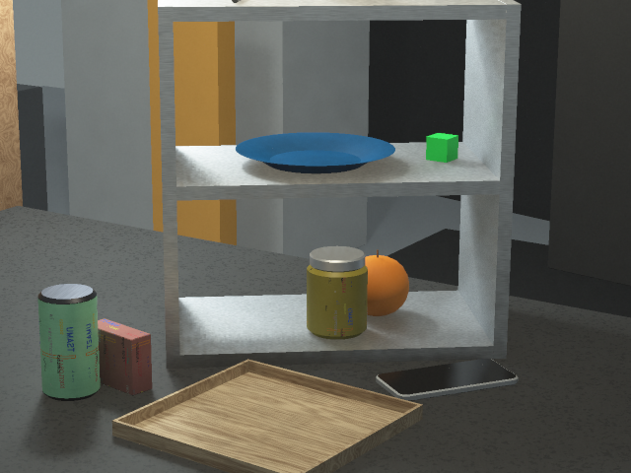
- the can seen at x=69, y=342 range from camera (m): 1.66
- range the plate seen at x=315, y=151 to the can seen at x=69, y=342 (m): 0.43
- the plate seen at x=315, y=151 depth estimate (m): 1.90
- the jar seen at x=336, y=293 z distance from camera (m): 1.82
